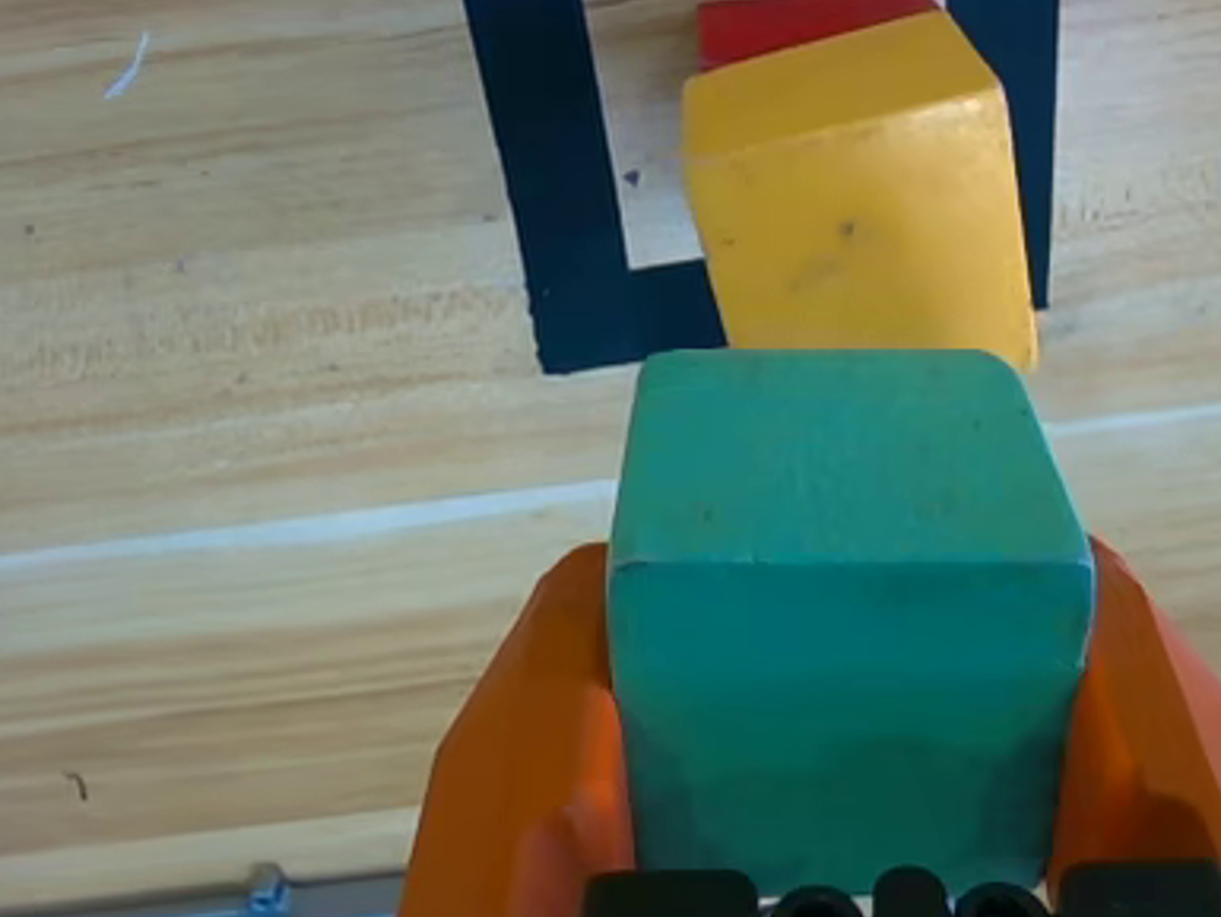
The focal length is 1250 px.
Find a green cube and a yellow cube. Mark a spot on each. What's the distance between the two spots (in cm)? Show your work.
Green cube: at (845, 613), depth ≈ 10.4 cm
Yellow cube: at (861, 217), depth ≈ 15.3 cm
Difference across the image ≈ 4.5 cm
Depth difference = 15.3 - 10.4 = 4.9 cm
Distance = √(difference across the image² + depth difference²) = √(4.5² + 4.9²) = 6.7 cm
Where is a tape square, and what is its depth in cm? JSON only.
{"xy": [499, 74], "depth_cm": 21.7}
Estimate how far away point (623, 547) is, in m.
0.10
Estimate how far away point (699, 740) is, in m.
0.11
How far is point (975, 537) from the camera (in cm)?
10.4
